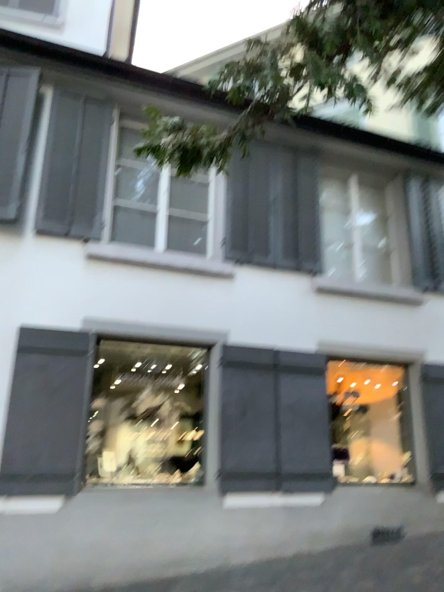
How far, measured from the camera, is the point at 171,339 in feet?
16.3

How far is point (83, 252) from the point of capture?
485 cm

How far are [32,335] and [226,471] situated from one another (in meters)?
2.23

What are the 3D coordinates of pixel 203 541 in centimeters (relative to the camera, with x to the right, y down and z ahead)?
(-16, 228, 448)

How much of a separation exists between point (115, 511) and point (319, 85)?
443 centimetres

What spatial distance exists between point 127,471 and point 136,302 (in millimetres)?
1574

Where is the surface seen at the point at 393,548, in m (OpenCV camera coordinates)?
(1.49, 2.24, 4.27)

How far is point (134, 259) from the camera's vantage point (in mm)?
4938

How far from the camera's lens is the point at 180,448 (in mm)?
4715

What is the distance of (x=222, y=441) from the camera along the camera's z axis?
15.6 feet

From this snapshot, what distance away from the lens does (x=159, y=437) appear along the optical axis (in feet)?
15.3

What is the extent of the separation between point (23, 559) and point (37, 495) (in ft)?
1.59

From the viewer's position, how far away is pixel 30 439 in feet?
13.9

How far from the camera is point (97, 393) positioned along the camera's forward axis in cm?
455

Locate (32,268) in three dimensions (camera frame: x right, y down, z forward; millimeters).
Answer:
(-1776, -202, 4648)

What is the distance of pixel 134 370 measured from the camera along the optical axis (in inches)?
188
